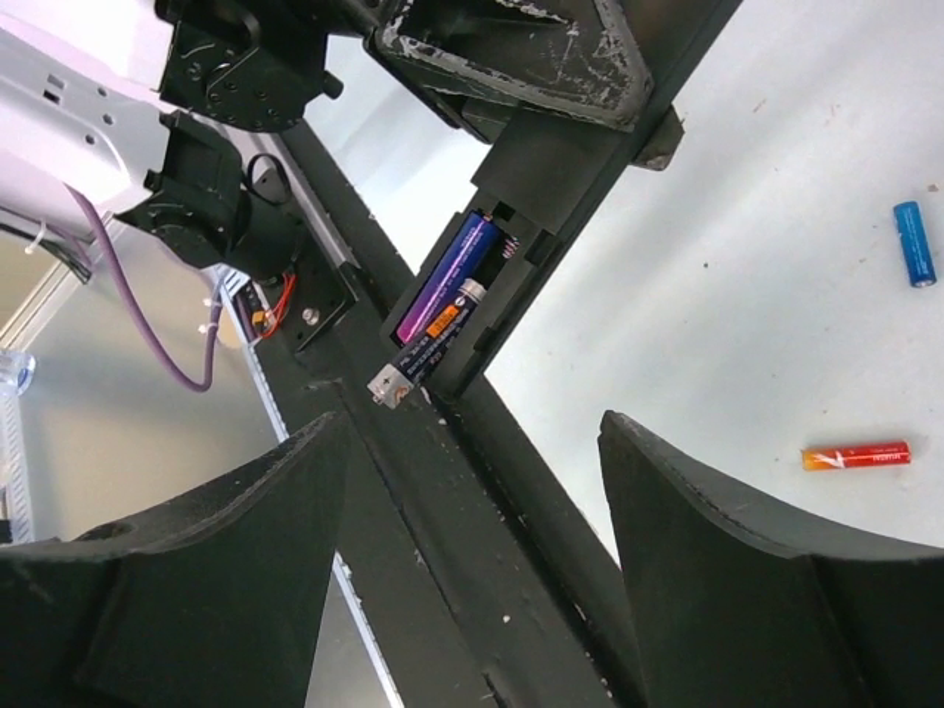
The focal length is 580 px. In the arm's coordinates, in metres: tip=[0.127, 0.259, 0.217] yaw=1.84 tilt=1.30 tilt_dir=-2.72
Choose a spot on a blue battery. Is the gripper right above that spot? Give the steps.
Blue battery: pixel (916, 250)
Going straight down, the gripper lands at: (659, 505)
Gap right in the picture ≈ 0.140 m
Gap up in the picture ≈ 0.109 m
Picture right, in the arm's axes = (cos(yaw), sin(yaw)) = (cos(1.84), sin(1.84)) = (-0.266, 0.964)
Picture up, in the arm's axes = (-sin(yaw), cos(yaw)) = (-0.964, -0.266)
Move = gap right × picture right + gap up × picture up = 0.140 × (-0.266, 0.964) + 0.109 × (-0.964, -0.266) = (-0.142, 0.106) m
Target = tip + move = (0.127, 0.259) + (-0.142, 0.106) = (-0.015, 0.365) m
Length of the move = √((-0.142)² + 0.106²) = 0.177 m
Lined up (within 0.02 m)? 0.177 ≥ 0.02, so no
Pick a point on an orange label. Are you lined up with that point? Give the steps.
Orange label: pixel (447, 316)
Going straight down, the gripper lands at: (659, 505)
Gap right in the picture ≈ -0.007 m
Gap up in the picture ≈ 0.032 m
Picture right, in the arm's axes = (cos(yaw), sin(yaw)) = (cos(1.84), sin(1.84)) = (-0.266, 0.964)
Picture up, in the arm's axes = (-sin(yaw), cos(yaw)) = (-0.964, -0.266)
Move = gap right × picture right + gap up × picture up = -0.007 × (-0.266, 0.964) + 0.032 × (-0.964, -0.266) = (-0.029, -0.015) m
Target = tip + move = (0.127, 0.259) + (-0.029, -0.015) = (0.098, 0.244) m
Length of the move = √((-0.029)² + (-0.015)²) = 0.033 m
Lined up (within 0.02 m)? 0.033 ≥ 0.02, so no
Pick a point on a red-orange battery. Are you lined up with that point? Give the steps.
Red-orange battery: pixel (890, 453)
Going straight down, the gripper lands at: (659, 505)
Gap right in the picture ≈ 0.109 m
Gap up in the picture ≈ 0.015 m
Picture right, in the arm's axes = (cos(yaw), sin(yaw)) = (cos(1.84), sin(1.84)) = (-0.266, 0.964)
Picture up, in the arm's axes = (-sin(yaw), cos(yaw)) = (-0.964, -0.266)
Move = gap right × picture right + gap up × picture up = 0.109 × (-0.266, 0.964) + 0.015 × (-0.964, -0.266) = (-0.043, 0.101) m
Target = tip + move = (0.127, 0.259) + (-0.043, 0.101) = (0.084, 0.360) m
Length of the move = √((-0.043)² + 0.101²) = 0.110 m
Lined up (within 0.02 m)? 0.110 ≥ 0.02, so no
